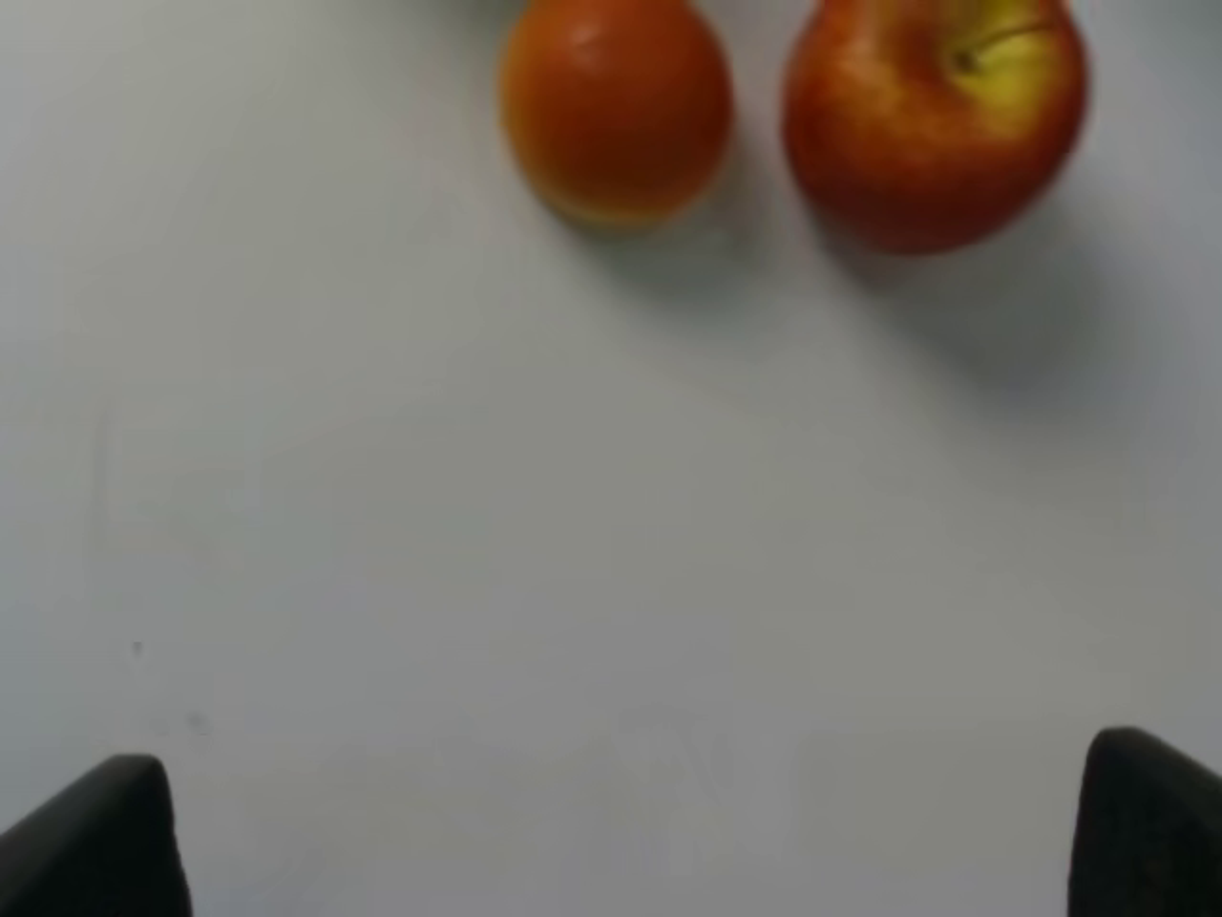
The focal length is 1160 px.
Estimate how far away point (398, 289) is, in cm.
33.9
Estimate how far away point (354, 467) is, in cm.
33.8
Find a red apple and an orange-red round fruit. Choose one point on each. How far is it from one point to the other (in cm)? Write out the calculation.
Red apple: pixel (934, 113), depth ≈ 29.3 cm
Orange-red round fruit: pixel (615, 100), depth ≈ 29.2 cm
Difference in the image plane ≈ 8.0 cm
Depth difference = 29.3 − 29.2 = 0.1 cm
Straight-line distance = √(difference in the image plane² + depth difference²) = √(8.0² + 0.1²) = 8.0 cm
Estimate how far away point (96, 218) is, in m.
0.326
